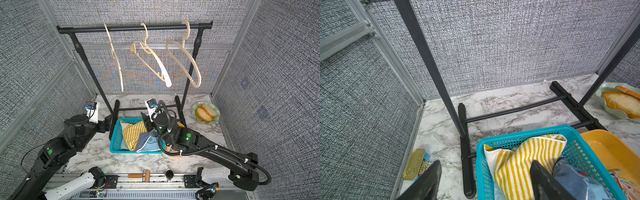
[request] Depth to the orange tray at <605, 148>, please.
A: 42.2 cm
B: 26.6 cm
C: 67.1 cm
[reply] A: 42.2 cm
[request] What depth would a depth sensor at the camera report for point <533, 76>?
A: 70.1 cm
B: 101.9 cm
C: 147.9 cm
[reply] A: 70.1 cm
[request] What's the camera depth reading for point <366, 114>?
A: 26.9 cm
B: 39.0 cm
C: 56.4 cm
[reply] B: 39.0 cm
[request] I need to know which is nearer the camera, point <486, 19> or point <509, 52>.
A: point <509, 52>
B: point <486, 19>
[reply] B: point <486, 19>
